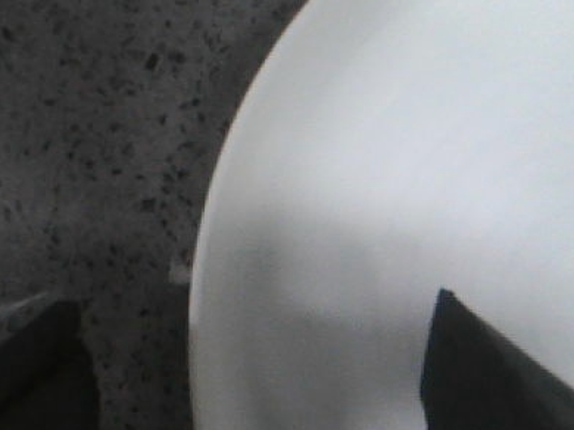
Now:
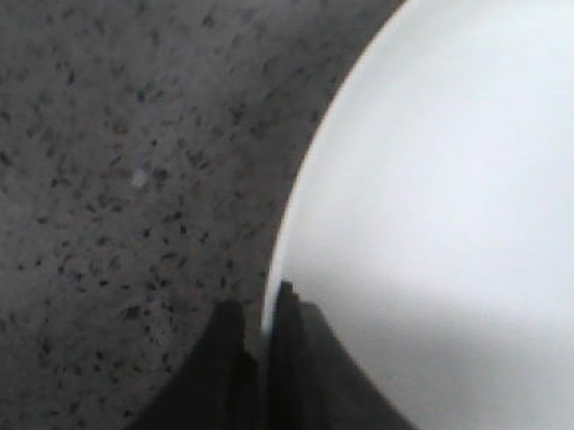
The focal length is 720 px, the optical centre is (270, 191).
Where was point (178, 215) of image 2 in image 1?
[196, 102]
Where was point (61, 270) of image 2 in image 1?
[70, 157]
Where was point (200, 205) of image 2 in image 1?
[220, 91]
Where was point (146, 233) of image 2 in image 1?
[161, 119]
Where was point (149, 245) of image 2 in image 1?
[165, 132]
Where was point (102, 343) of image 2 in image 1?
[115, 236]
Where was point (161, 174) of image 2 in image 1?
[177, 57]
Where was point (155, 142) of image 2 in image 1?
[170, 21]
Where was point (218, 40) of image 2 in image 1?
out of view
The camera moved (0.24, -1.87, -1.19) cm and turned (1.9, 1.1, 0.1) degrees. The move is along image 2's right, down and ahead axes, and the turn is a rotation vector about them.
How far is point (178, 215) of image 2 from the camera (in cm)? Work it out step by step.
Same point in image 1: (196, 102)
Lens distortion: small
With the camera's turn undone = (196, 102) rotated by (-1.9, -1.1, -0.1) degrees = (182, 126)
Disparity in y = 126 - 215 = -89 px
Pixels from centre = 126 - 191 = -65 px
Depth = (focal length * move down - pixels from centre * move ahead) / disparity = (720 * (-1.87) - (-65) * (-1.19)) / (-89) = (-1346.4 - 77.35) / (-89) = -1423.75 / (-89) = 16.0 cm
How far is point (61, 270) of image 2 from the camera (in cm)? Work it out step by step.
Same point in image 1: (70, 157)
Lens distortion: small
With the camera's turn undone = (70, 157) rotated by (-1.9, -1.1, -0.1) degrees = (55, 181)
Disparity in y = 181 - 270 = -89 px
Pixels from centre = 181 - 191 = -10 px
Depth = (focal length * move down - pixels from centre * move ahead) / disparity = (720 * (-1.87) - (-10) * (-1.19)) / (-89) = (-1346.4 - 11.9) / (-89) = -1358.3 / (-89) = 15.3 cm
